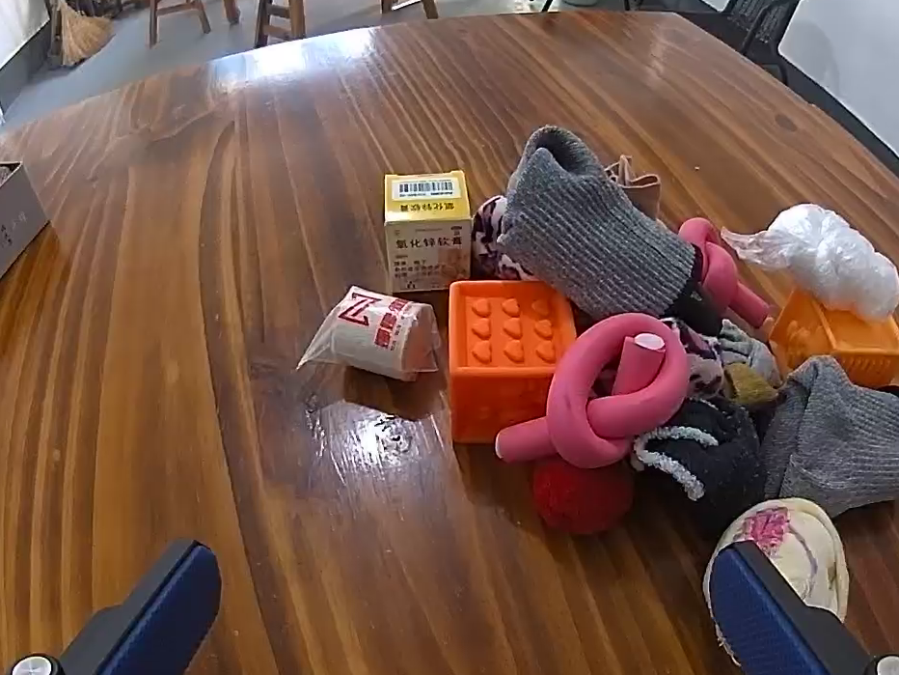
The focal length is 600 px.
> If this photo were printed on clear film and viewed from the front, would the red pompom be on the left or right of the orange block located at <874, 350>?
Left
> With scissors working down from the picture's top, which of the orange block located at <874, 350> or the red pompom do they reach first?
The orange block
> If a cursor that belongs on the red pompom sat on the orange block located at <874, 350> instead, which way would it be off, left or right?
Right
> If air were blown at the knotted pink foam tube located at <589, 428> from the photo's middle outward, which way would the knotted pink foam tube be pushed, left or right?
Right
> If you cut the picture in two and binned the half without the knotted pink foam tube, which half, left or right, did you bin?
Left
